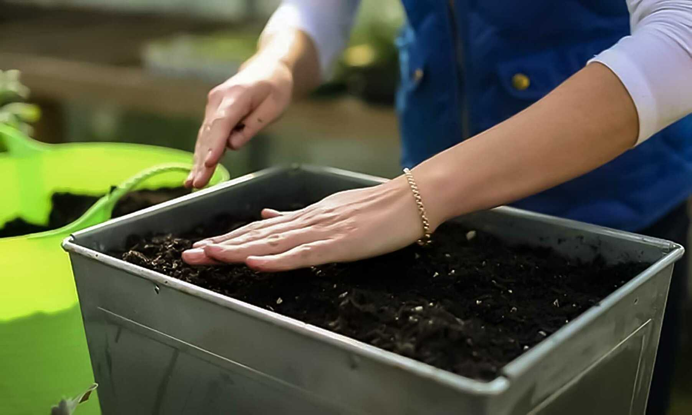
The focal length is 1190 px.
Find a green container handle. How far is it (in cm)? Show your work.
Position in the image: (115, 196)
Opposite edges: (47, 235), (190, 164)
Size in the image = √((190 − 47)² + (235 − 164)²) = 160 px
Physical size ≈ 14.2 cm
Distance = focal length × physical size ÷ size in the image = 1190 × 14.2 ÷ 160 = 105.6 cm
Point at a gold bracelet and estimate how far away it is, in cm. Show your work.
Position in the image: (420, 208)
Opposite edges: (407, 168), (428, 243)
Size in the image = √((428 − 407)² + (243 − 168)²) = 78 px
Physical size ≈ 6.2 cm
Distance = focal length × physical size ÷ size in the image = 1190 × 6.2 ÷ 78 = 94.6 cm
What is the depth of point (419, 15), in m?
1.274
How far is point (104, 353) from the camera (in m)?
0.951
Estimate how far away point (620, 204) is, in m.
1.206
